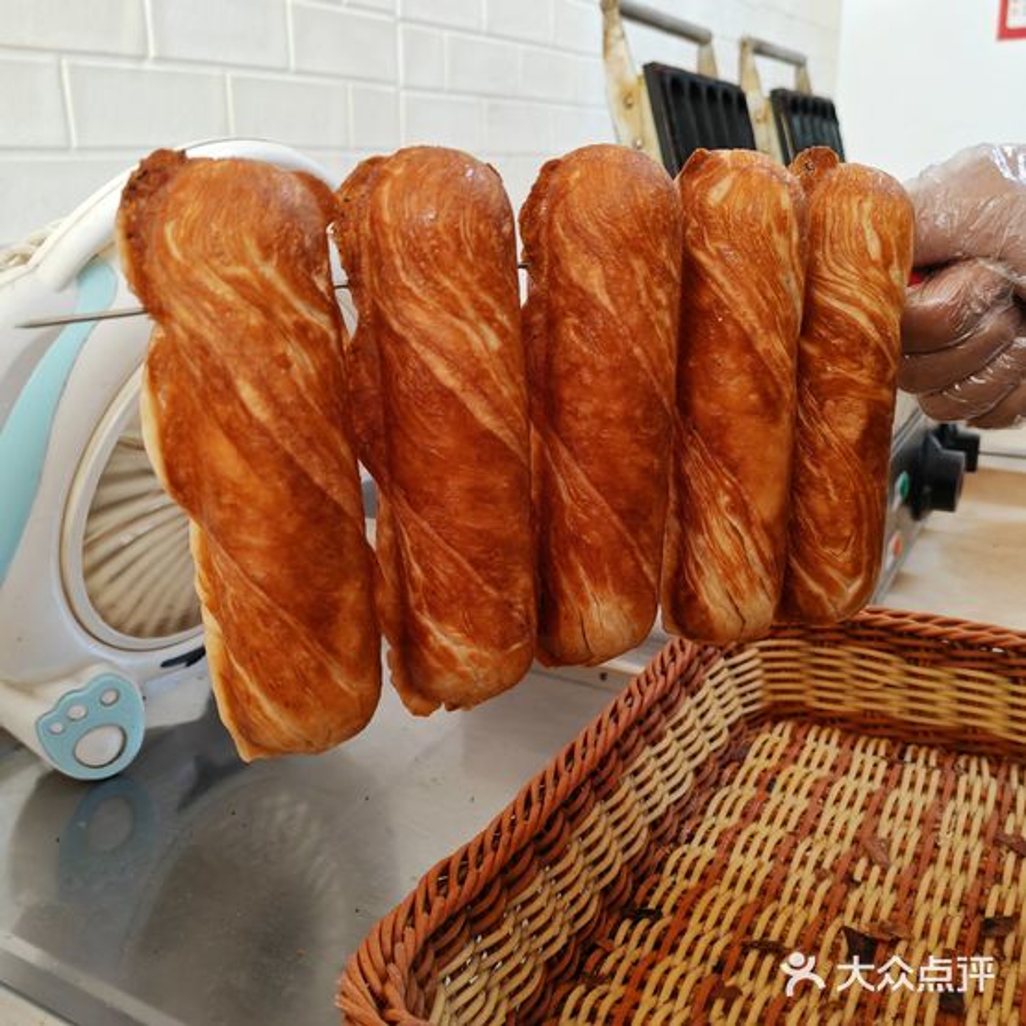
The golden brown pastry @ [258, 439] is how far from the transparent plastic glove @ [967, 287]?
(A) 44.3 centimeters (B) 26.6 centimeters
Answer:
B
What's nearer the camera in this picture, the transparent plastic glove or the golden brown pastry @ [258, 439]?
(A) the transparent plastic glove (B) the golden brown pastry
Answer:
B
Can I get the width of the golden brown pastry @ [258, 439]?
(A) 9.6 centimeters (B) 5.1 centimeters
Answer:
B
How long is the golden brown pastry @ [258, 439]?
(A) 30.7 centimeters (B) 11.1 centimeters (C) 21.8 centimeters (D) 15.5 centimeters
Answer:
D
